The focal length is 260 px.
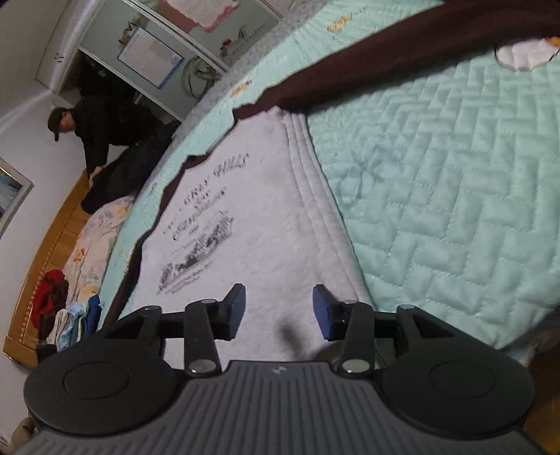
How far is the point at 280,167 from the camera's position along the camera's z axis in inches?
10.22

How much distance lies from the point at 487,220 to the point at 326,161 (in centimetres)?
15.0

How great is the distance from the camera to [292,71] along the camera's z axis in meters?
0.463

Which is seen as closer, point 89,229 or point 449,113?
point 449,113

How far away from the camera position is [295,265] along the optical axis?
0.186 meters

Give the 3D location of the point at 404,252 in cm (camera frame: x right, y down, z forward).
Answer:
(6.7, 1.4, 13.1)

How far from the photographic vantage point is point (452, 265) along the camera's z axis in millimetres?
107

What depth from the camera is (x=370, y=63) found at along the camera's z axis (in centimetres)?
22.7

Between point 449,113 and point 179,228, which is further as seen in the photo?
point 179,228

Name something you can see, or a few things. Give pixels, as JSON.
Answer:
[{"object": "person", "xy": [102, 130]}]

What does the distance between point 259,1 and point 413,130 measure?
2439mm

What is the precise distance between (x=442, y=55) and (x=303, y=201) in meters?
0.192

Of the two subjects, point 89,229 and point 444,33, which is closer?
point 444,33

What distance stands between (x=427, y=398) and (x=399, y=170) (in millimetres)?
145

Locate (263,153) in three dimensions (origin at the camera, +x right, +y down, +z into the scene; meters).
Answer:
(-0.021, -0.089, 0.314)

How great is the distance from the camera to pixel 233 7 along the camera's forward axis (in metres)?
1.678

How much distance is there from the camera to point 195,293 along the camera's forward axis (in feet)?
0.916

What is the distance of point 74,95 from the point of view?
2.078 m
